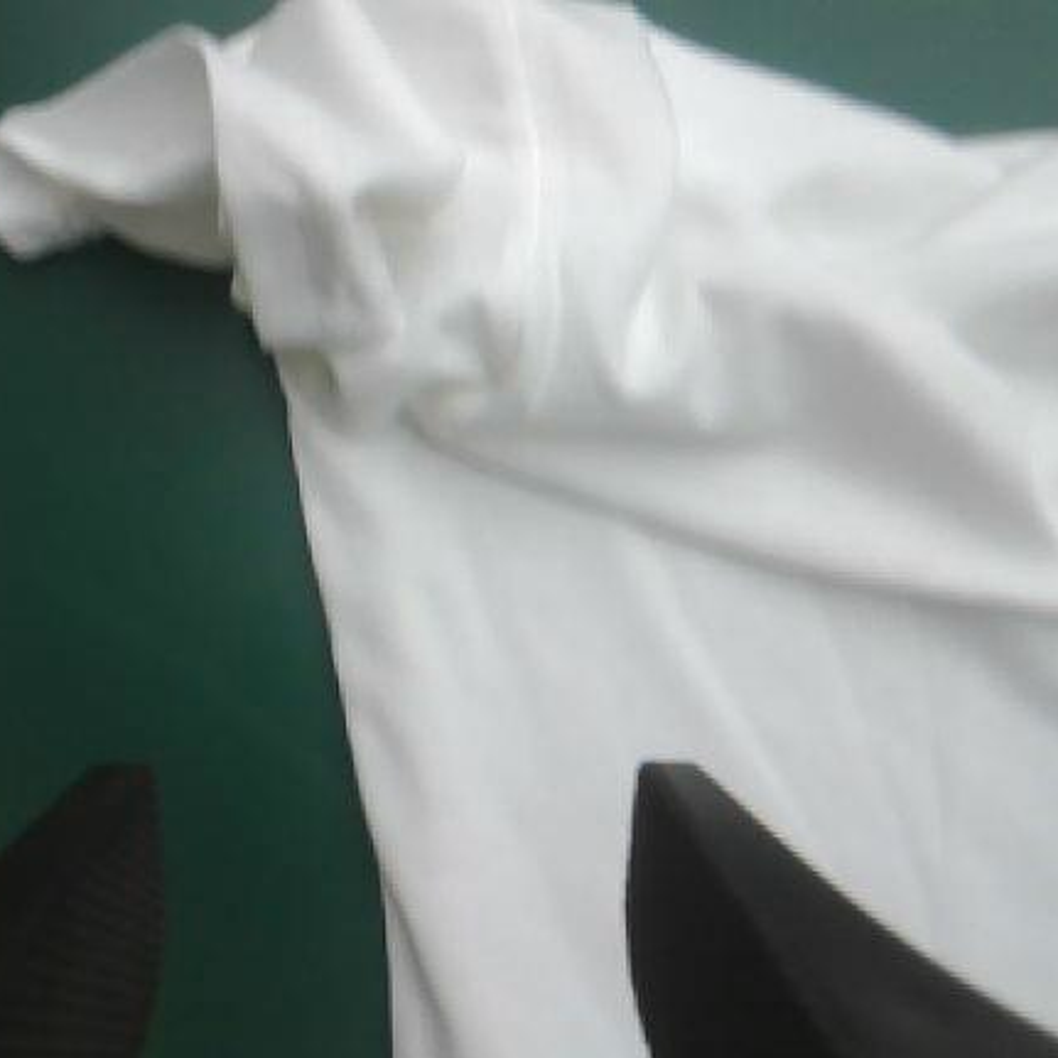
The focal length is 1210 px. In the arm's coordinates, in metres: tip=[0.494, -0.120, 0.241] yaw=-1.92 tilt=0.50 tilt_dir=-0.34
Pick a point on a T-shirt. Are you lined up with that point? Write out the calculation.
T-shirt: at (720, 440)
Going straight down, the gripper lands at: (405, 763)
Error right in the image ≈ 0.075 m
Error up in the image ≈ 0.071 m
Image right, in the arm's axes = (cos(yaw), sin(yaw)) = (cos(-1.92), sin(-1.92)) = (-0.342, -0.940)
Image up, in the arm's axes = (-sin(yaw), cos(yaw)) = (0.940, -0.342)
Move = error right × image right + error up × image up = 0.075 × (-0.342, -0.940) + 0.071 × (0.940, -0.342) = (0.041, -0.095) m
New position = tip + move = (0.494, -0.120) + (0.041, -0.095) = (0.535, -0.215) m
Length of the move = √(0.041² + (-0.095)²) = 0.103 m
Lined up (within 0.02 m)? 0.103 ≥ 0.02, so no
